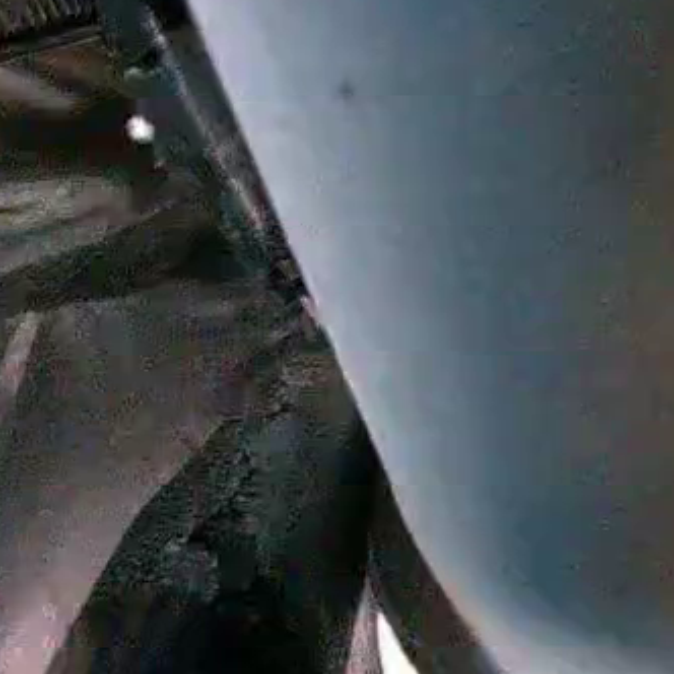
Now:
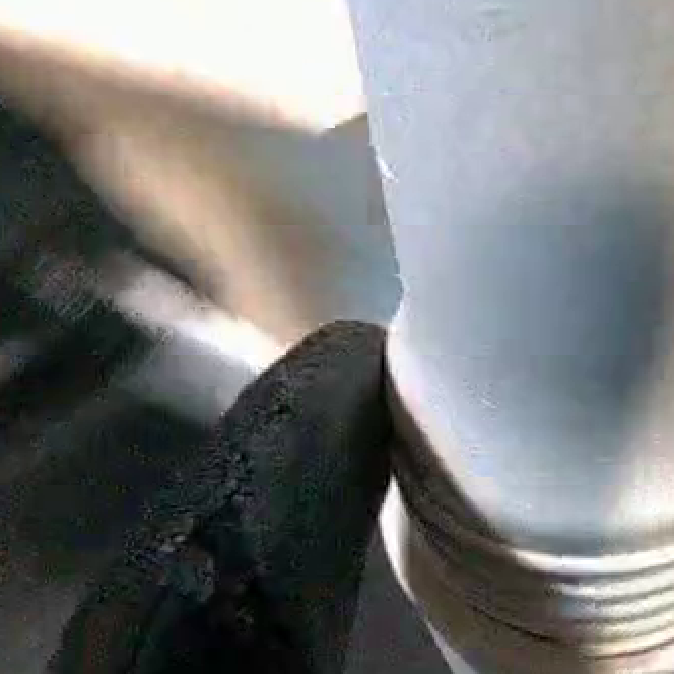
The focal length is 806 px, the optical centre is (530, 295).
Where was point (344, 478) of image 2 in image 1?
on the gripper
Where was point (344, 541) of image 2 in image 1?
on the gripper
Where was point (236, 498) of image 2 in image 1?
on the gripper
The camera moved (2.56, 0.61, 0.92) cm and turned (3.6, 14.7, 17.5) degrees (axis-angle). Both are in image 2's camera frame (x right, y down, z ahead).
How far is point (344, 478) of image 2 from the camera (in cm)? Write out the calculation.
Same point in image 1: it moves with the camera, so can't triangulate
Depth: about 8.2 cm
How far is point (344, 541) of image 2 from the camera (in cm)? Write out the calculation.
Same point in image 1: it moves with the camera, so can't triangulate
Depth: about 8.2 cm
